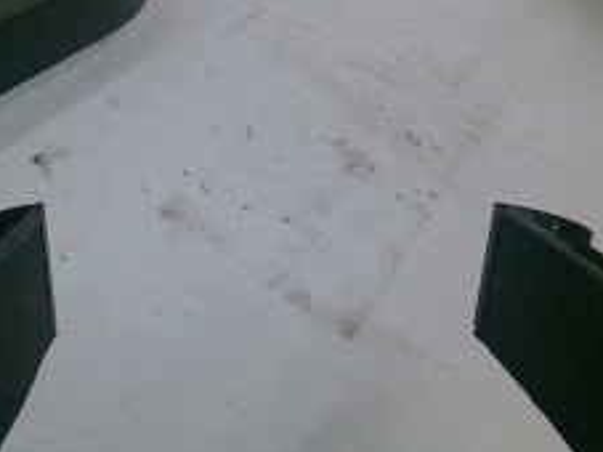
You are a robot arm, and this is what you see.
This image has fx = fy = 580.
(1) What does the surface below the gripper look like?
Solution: It is a pale, whitish surface with brownish smudges and small dark specks.
(2) the depth at the spot at column 22, row 70 (mm)?
Solution: 212
(3) What's the camera depth reading for the spot at pixel column 317, row 243 (mm)?
Solution: 199
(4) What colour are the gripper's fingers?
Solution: They are a very dark colour, close to black with a greenish tint.
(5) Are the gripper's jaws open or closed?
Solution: The gripper's jaws are wide open, with a gap between them.
(6) Quick one: the spot at column 102, row 424 or the spot at column 110, row 142, which is farther out from the camera?
Solution: spot at column 110, row 142
(7) Need depth of the spot at column 426, row 97 from the camera. I need it in mm.
Solution: 269
